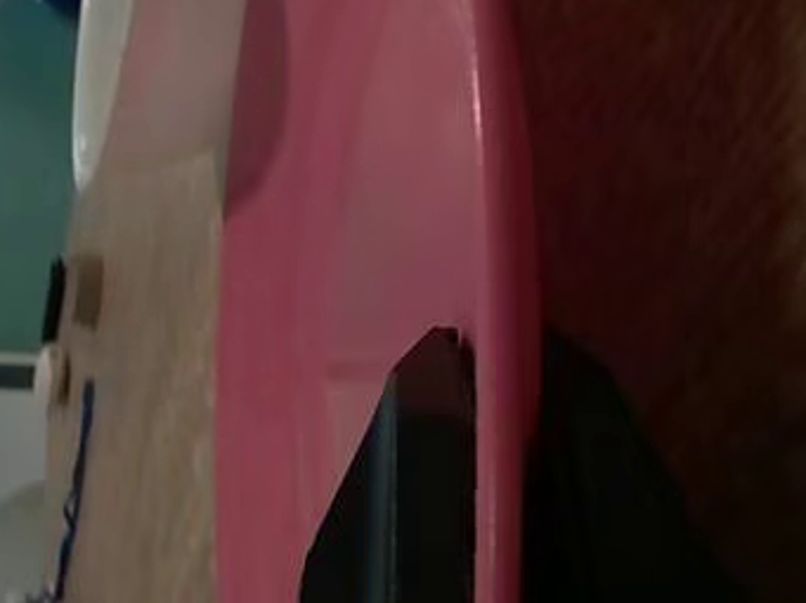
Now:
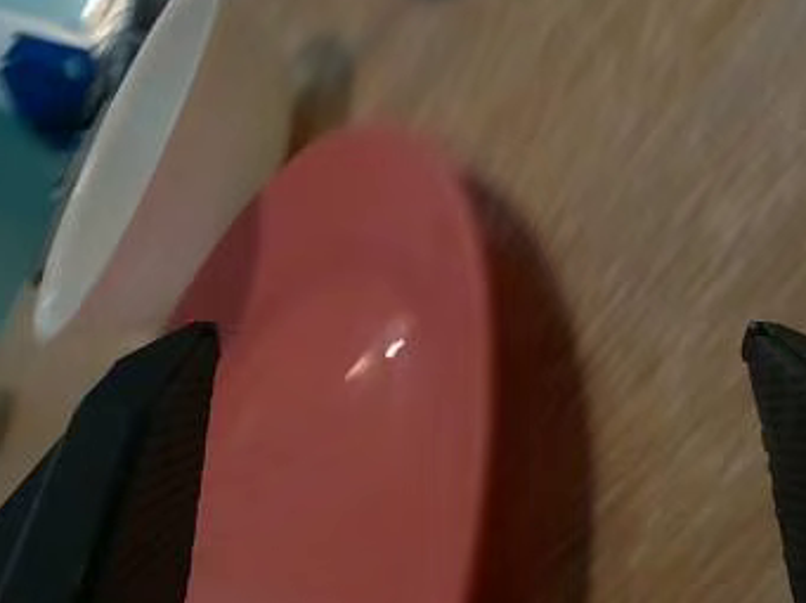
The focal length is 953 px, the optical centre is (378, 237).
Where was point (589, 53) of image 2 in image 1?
out of view
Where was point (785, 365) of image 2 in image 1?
on the gripper
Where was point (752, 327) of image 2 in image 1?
on the gripper
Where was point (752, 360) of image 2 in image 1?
on the gripper
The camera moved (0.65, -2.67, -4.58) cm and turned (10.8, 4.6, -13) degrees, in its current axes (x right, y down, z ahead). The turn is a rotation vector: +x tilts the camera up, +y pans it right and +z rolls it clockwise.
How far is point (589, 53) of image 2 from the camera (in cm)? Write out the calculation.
Match in image 1: out of view, so can't triangulate
Depth by eye ≈ 20.3 cm
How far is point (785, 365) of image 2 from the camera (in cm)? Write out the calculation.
Match in image 1: it moves with the camera, so can't triangulate
Depth by eye ≈ 9.7 cm
